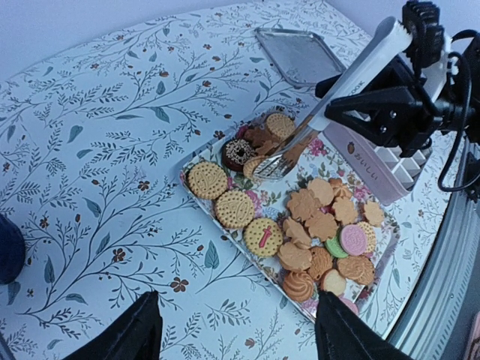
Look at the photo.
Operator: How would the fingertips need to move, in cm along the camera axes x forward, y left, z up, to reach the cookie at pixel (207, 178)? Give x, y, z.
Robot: (21.6, 3.7, 5.0)
